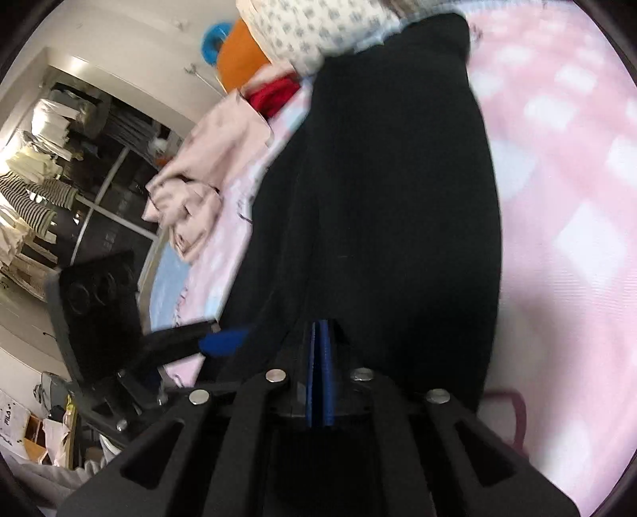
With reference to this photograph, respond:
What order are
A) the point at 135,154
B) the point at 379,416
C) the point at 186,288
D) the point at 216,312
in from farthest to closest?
the point at 135,154
the point at 186,288
the point at 216,312
the point at 379,416

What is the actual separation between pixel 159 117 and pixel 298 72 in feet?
3.928

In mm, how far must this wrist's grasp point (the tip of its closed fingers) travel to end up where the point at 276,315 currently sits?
57

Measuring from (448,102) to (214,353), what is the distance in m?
0.287

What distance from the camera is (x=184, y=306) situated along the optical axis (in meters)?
0.494

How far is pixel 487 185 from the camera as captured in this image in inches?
4.57

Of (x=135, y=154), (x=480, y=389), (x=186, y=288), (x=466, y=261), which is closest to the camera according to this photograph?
(x=480, y=389)

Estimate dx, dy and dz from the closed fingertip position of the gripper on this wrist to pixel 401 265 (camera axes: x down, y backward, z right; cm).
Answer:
(-3.7, -0.4, 4.6)

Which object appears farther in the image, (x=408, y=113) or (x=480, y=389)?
(x=408, y=113)

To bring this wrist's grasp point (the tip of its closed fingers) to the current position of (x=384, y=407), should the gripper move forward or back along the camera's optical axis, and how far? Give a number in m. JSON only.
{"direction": "back", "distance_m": 0.068}

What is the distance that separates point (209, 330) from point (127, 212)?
289.3cm

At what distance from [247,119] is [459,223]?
63.3cm

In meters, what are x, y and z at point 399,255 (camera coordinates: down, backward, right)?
(-0.006, -0.136, 0.046)

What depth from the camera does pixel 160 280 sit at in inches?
32.72

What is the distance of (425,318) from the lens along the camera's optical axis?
0.119 m

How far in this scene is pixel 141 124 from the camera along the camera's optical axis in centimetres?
193.3

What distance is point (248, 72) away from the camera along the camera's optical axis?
0.821m

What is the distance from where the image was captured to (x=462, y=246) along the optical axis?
116 mm

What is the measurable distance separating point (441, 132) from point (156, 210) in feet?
2.289

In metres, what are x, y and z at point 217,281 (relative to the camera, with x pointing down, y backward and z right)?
(0.028, -0.394, -0.173)

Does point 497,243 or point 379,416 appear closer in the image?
point 379,416

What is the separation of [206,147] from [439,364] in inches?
25.72

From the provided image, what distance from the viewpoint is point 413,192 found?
5.60 inches

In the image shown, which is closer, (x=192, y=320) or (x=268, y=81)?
(x=192, y=320)

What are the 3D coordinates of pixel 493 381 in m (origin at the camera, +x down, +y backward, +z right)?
(0.051, -0.078, 0.077)

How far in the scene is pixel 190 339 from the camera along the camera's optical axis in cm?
18.7

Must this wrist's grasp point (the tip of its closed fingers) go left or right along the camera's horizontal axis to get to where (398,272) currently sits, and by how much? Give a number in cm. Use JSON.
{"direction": "right", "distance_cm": 4.4}
